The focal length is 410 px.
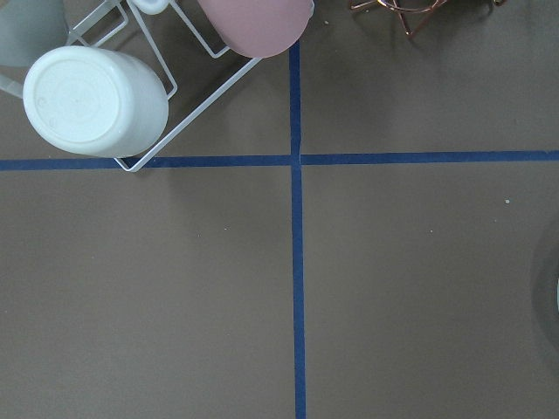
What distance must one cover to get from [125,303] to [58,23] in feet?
0.784

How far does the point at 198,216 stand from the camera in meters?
0.378

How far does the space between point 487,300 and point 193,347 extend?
279mm

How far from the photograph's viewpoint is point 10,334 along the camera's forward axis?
14.93 inches

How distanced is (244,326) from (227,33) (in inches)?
9.91

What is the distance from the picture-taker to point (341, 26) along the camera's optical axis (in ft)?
1.231

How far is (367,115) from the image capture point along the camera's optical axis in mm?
377

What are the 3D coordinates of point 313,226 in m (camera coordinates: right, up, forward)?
(0.031, -0.014, 0.379)

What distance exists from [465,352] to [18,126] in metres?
0.467

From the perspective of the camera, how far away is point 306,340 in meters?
0.381

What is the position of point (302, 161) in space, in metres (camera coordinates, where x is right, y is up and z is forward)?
(0.021, 0.047, 0.377)

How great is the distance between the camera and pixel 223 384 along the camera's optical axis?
381 millimetres

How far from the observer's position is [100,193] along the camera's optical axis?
377mm

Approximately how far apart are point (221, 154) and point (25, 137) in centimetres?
18.2

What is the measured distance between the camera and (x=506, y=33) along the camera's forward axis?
1.233 ft

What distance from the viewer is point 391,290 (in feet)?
1.248

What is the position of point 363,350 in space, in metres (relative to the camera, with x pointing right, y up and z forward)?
(0.079, -0.130, 0.381)

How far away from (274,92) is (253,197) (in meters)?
0.100
